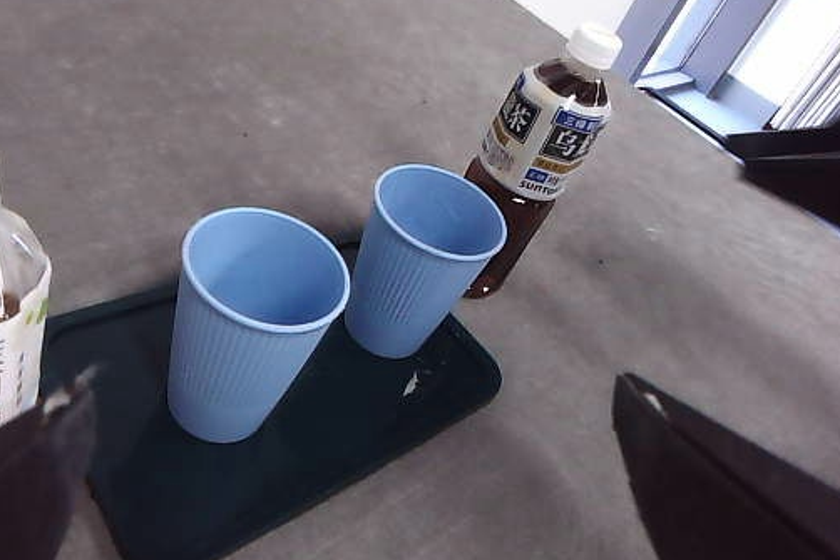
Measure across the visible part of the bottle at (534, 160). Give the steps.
Real size ≈ 5.9 cm
Edge pixels: (488, 133), (565, 179)
Size in the image = √((565 - 488)² + (179 - 133)²) = 90 px
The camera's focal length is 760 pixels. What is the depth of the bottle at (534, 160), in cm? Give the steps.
Distance = focal length × real size / size in the image = 760 × 5.9 / 90 = 49.8 cm
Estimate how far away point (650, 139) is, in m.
0.914
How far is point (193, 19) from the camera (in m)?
0.774
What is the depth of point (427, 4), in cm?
102.2
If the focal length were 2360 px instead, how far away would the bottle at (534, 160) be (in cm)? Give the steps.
Distance = focal length × real size / size in the image = 2360 × 5.9 / 90 = 154.7 cm
